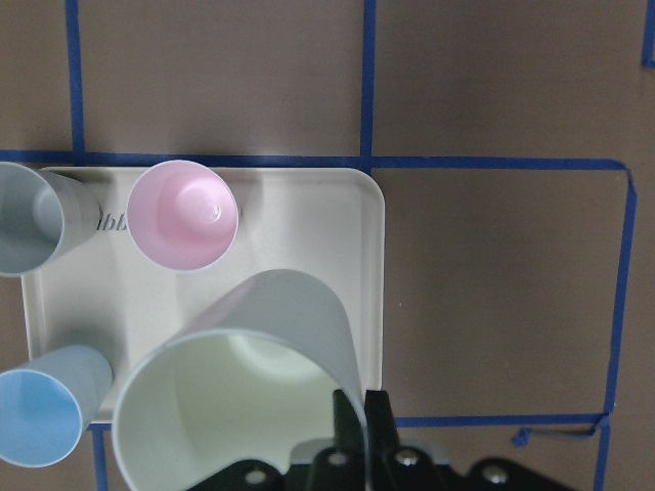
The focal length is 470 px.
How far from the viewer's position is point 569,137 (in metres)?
0.415

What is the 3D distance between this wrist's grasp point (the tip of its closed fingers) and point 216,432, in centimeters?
6.8

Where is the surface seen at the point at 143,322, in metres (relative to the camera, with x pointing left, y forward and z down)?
(0.166, 0.418, 0.069)

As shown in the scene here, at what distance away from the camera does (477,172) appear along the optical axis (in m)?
0.417

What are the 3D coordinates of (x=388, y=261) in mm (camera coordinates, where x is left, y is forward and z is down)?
(-50, 421, 15)

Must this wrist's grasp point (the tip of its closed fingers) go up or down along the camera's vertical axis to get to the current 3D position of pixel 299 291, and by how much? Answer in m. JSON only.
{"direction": "up", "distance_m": 0.039}

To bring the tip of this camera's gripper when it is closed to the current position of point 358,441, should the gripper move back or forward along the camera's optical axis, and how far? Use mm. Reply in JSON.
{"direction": "back", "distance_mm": 37}

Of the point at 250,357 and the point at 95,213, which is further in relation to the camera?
the point at 95,213

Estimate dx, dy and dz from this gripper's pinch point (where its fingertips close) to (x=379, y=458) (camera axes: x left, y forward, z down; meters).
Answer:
(0.000, -0.044, -0.006)

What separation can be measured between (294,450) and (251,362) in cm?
5.1

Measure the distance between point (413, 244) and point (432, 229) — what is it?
21mm

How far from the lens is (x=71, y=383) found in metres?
0.357

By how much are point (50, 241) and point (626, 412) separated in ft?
1.803

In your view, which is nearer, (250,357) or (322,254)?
(250,357)

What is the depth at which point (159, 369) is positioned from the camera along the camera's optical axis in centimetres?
17.3

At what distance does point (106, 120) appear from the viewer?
1.312ft

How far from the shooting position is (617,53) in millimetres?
408

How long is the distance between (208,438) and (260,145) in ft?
0.894

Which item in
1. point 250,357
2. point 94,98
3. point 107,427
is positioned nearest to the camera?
point 250,357

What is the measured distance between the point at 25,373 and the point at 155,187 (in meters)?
0.179

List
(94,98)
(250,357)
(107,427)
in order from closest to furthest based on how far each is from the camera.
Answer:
(250,357), (94,98), (107,427)

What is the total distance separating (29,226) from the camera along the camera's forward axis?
39.3 cm

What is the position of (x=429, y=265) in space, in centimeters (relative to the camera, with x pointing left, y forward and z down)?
(-8.8, 42.5, 1.8)

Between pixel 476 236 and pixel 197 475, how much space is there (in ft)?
1.057

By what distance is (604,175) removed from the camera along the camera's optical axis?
0.420 metres

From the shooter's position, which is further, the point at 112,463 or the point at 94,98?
the point at 112,463

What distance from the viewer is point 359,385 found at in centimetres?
15.7
